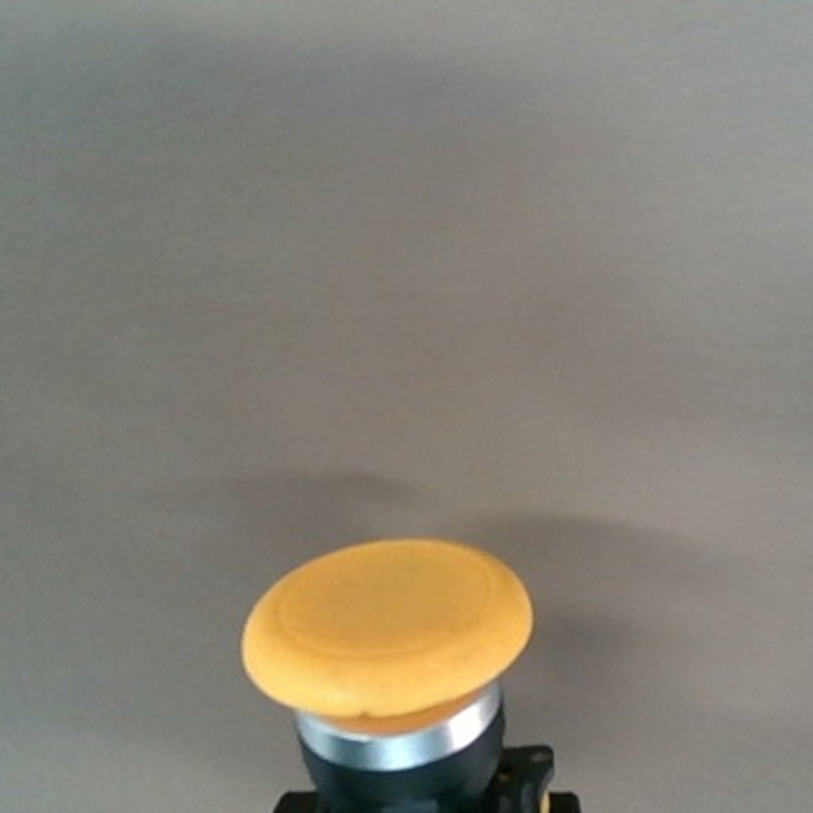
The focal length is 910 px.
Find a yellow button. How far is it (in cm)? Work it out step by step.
Position in the image: (388, 629)
Edge pixels: (245, 640), (531, 621)
Size in pixels = √((531 - 245)² + (640 - 621)²) = 287 px
Actual size ≈ 3.7 cm
Distance = focal length × actual size / size in pixels = 910 × 3.7 / 287 = 11.7 cm
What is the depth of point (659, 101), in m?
0.132
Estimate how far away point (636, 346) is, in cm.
14.8
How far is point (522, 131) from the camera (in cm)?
13.5
